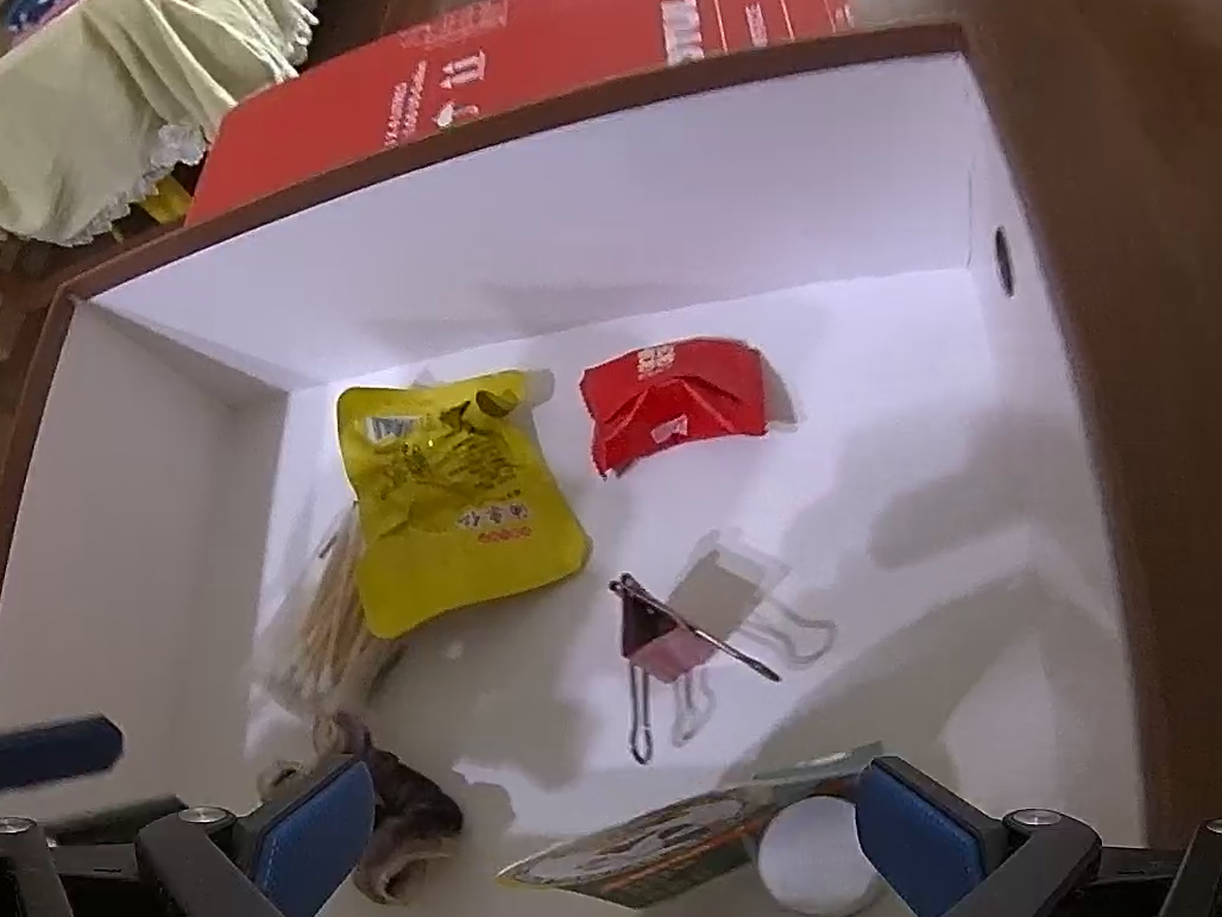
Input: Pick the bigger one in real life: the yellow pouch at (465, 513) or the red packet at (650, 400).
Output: yellow pouch
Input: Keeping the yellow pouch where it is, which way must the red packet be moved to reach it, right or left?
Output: left
